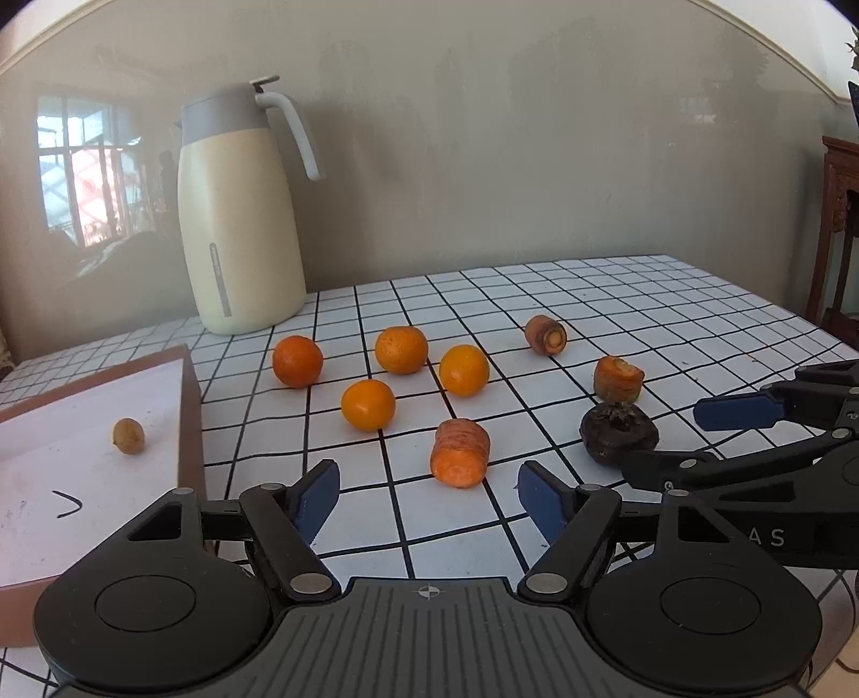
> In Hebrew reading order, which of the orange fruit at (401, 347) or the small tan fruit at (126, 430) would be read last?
the small tan fruit
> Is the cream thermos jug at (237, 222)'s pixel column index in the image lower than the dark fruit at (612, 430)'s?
yes
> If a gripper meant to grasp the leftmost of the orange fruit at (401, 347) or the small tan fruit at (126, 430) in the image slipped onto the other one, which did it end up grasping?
the orange fruit
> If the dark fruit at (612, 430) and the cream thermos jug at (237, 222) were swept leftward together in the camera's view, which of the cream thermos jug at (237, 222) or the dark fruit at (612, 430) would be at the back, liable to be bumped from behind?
the dark fruit
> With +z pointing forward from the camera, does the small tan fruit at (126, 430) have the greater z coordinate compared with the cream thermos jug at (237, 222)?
no
